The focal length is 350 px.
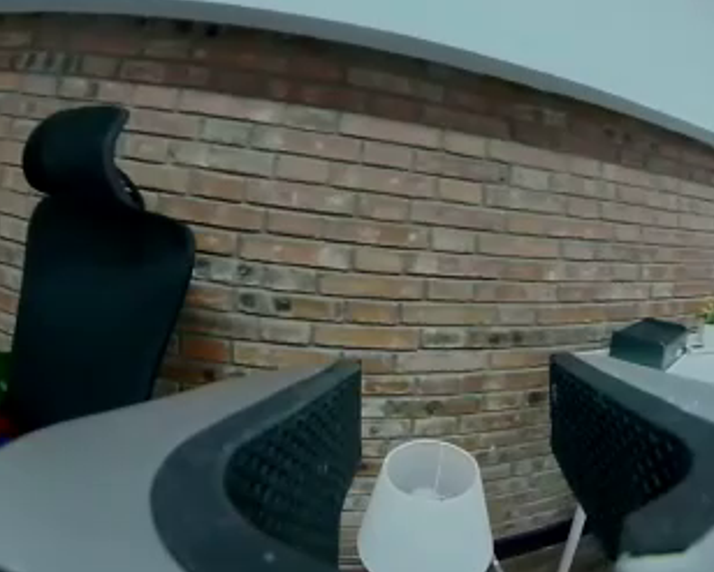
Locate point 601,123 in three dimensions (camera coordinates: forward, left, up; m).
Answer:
(0.753, -0.680, 0.436)

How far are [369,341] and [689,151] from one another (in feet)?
3.95

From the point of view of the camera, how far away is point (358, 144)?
75.4cm

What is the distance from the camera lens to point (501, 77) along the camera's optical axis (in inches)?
26.45

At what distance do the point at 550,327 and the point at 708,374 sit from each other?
42.6 centimetres

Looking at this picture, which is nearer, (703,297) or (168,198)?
(168,198)

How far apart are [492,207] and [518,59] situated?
0.36 meters

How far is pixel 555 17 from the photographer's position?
56.2cm

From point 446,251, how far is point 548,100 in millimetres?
497

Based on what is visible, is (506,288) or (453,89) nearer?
(453,89)

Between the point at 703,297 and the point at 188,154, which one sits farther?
the point at 703,297

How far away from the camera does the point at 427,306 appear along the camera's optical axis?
0.83 meters

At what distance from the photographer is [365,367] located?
0.85m

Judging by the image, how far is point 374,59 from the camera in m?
0.71

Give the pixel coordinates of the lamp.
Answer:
(425, 519)

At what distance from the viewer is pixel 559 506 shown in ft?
3.30

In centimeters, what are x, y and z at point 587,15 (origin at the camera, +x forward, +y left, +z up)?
(56.0, -54.2, 65.3)

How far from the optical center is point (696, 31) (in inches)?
22.15
